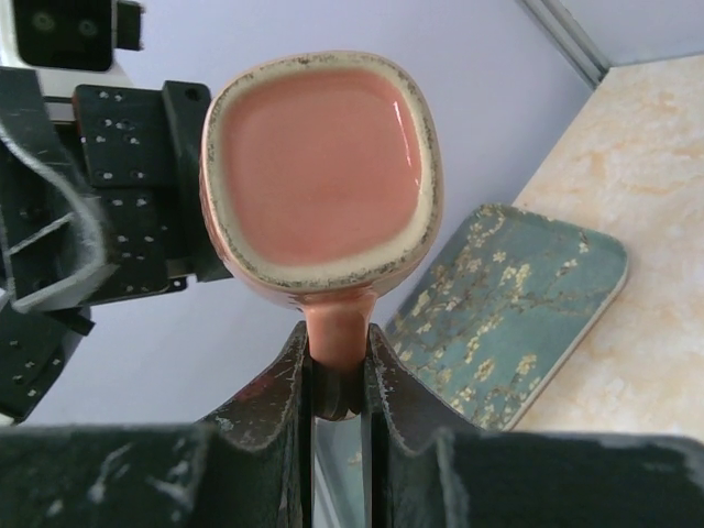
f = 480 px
Q: What's the distance from my viewpoint to the spot at (641, 253)?
A: 0.465 m
Q: Which is further into the scene, the spot at (253, 98) or the spot at (264, 320)?
A: the spot at (264, 320)
Q: Compared with the spot at (666, 429), is the spot at (227, 197) farther from the camera? (yes/no)
A: no
Q: Please tell me the depth of the spot at (619, 127) as seen from the camera.
A: 0.589 m
Q: Where along the depth axis is the spot at (35, 418), counting from the camera?
A: 0.633 m
Q: Give me the direct distance from the spot at (253, 98) to the spot at (619, 127).
A: 0.622 m
